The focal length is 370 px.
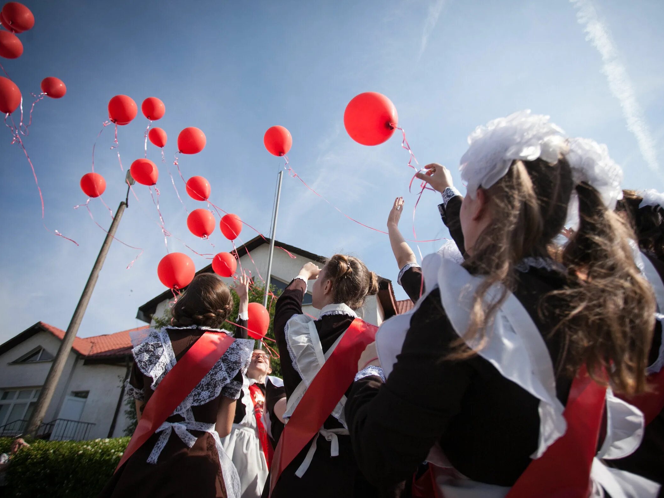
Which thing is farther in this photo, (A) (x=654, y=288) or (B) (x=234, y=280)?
(B) (x=234, y=280)

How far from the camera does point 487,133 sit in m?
1.02

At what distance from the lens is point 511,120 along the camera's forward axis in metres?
1.00

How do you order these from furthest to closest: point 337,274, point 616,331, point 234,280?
point 234,280 > point 337,274 > point 616,331

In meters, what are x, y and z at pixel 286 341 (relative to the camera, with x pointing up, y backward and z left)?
(-0.43, -1.73, 0.21)

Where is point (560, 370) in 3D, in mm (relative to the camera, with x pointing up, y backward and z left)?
(-241, -735, -453)

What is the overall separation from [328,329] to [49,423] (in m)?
15.4

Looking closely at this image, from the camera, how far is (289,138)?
496 cm

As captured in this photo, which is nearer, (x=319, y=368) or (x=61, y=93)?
(x=319, y=368)

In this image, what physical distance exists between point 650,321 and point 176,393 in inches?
77.3

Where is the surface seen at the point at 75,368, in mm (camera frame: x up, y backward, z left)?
(-4435, -13798, 9466)

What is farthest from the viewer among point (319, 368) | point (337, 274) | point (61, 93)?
point (61, 93)

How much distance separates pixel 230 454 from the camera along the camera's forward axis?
9.93 feet

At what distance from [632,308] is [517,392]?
0.29m

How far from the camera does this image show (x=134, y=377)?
207 centimetres

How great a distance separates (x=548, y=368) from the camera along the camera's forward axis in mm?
714

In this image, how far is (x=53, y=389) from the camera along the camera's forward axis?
6364 millimetres

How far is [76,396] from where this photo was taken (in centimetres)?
1328

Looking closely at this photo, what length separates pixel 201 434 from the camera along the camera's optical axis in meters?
1.93

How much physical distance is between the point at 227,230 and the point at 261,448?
318 cm

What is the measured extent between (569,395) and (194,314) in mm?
1959

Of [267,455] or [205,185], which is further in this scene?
[205,185]

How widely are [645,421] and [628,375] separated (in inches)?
17.0
